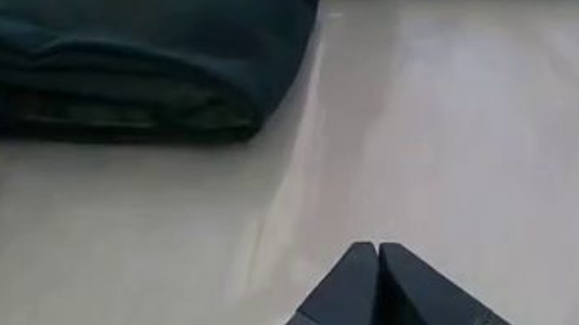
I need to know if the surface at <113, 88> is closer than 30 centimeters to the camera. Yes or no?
No.

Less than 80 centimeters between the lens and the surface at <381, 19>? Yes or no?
Yes.

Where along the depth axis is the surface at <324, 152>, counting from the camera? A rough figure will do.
38 centimeters.

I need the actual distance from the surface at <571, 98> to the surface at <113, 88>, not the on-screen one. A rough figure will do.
33 centimeters.

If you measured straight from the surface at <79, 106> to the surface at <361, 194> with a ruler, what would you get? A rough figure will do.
20 centimeters.

